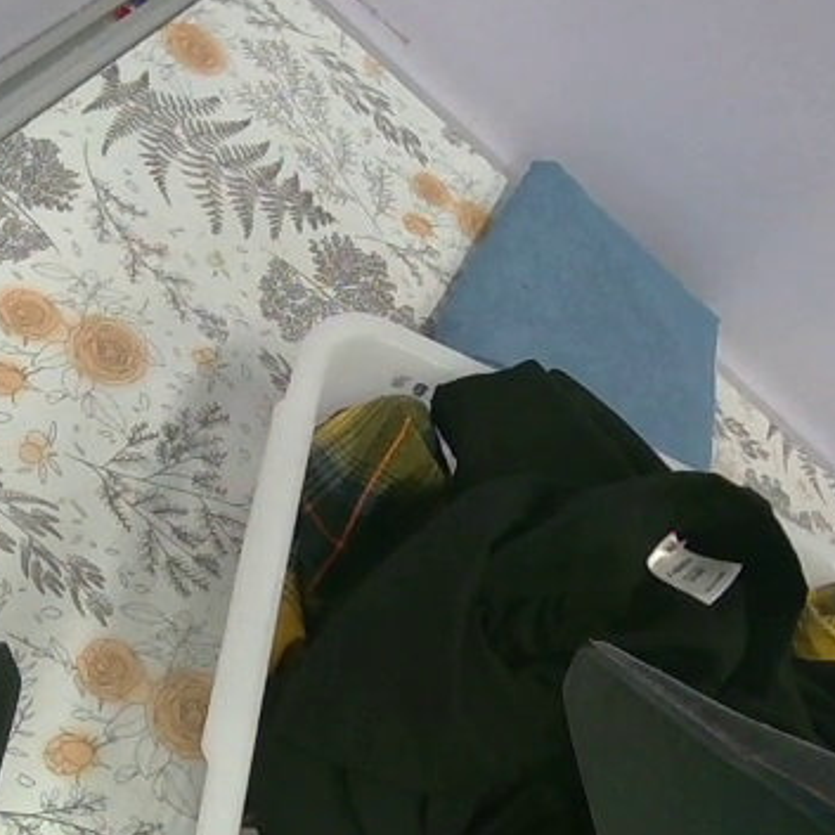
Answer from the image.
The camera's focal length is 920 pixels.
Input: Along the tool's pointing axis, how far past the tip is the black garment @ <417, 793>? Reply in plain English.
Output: For the fingertips to be even with the black garment @ <417, 793>, the arm must advance 0.051 m.
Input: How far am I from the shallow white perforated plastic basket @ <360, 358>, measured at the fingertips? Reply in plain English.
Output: The shallow white perforated plastic basket @ <360, 358> is located 0.265 m from the end effector's fingertips.
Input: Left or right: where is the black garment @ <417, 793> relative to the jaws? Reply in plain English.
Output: Relative to the gripper, the black garment @ <417, 793> is on the right.
